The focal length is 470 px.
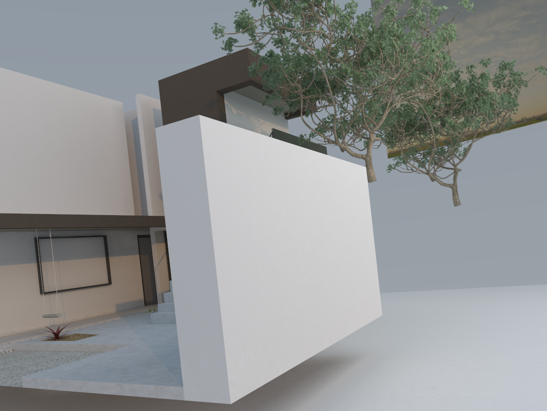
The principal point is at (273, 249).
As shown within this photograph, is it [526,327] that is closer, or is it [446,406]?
[446,406]

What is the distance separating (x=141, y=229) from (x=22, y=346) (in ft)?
19.8

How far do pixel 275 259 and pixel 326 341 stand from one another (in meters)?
1.43

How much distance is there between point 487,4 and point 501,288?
11708 mm

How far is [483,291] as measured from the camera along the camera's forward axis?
13.8 metres

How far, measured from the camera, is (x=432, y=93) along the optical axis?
13.5 metres

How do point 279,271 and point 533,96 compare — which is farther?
point 533,96

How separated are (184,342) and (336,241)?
2.76m

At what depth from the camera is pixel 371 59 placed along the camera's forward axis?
8844 millimetres

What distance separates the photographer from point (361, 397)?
18.4 feet

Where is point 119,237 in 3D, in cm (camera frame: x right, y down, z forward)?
(-417, -33, 1281)

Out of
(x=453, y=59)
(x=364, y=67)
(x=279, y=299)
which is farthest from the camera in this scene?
(x=453, y=59)

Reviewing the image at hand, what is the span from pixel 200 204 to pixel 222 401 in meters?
1.62

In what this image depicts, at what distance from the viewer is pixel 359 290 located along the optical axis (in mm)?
6672

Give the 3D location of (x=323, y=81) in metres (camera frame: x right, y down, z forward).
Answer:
(1.04, -3.51, 9.83)

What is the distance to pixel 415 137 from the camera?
578 inches

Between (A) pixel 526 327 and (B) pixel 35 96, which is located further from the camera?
(B) pixel 35 96

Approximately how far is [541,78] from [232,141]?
17.3m

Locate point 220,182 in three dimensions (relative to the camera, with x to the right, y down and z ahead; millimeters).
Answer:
(-447, -576, 4004)

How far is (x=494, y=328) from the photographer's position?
862 centimetres

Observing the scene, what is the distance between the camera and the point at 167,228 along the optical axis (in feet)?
13.3

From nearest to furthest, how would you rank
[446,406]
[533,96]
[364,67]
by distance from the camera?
1. [446,406]
2. [364,67]
3. [533,96]

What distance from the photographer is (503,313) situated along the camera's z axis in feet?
32.6
